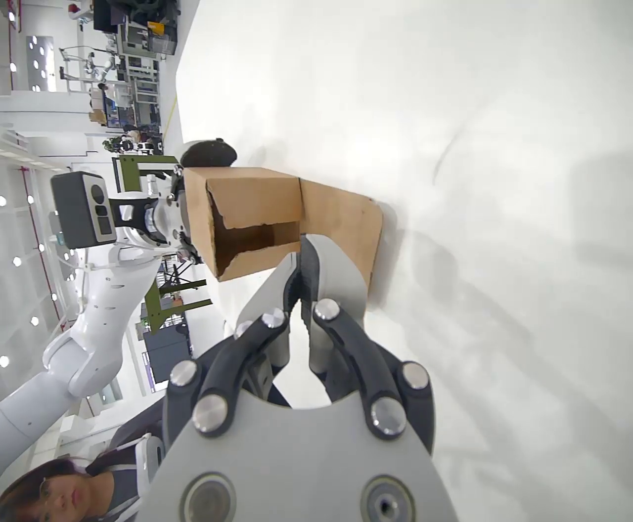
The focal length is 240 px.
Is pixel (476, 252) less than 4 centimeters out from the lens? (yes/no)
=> no
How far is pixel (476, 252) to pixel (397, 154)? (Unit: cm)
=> 6.2 centimeters
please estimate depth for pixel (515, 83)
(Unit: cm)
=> 7.6 centimeters
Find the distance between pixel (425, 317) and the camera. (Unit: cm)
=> 12.6 centimeters
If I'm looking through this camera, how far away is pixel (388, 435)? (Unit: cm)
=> 5.1 centimeters
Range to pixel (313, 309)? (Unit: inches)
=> 3.3 inches
